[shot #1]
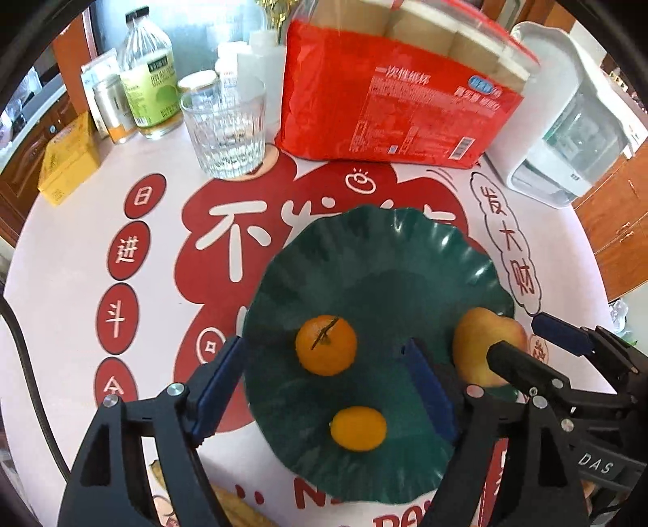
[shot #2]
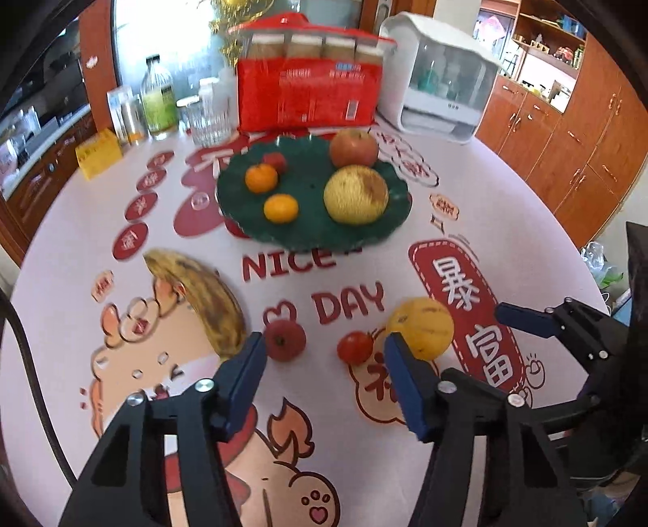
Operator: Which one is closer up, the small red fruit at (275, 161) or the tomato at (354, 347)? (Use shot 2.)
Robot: The tomato.
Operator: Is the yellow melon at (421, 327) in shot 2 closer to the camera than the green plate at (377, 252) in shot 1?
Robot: Yes.
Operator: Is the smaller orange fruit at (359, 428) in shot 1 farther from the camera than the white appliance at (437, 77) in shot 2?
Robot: No.
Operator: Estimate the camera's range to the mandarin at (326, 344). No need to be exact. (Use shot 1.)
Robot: 6 inches.
